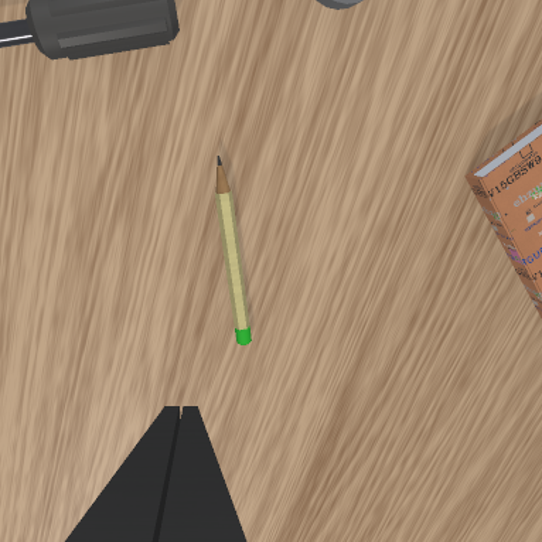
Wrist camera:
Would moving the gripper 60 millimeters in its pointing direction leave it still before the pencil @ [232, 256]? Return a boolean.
True
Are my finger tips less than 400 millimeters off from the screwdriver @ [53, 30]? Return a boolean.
True
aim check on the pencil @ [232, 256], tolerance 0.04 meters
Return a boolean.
True
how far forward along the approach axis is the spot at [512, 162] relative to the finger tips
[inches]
About 4.8 inches.
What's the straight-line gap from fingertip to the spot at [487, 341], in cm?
About 23.0 centimeters.
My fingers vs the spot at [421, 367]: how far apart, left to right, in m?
Right by 0.133 meters.
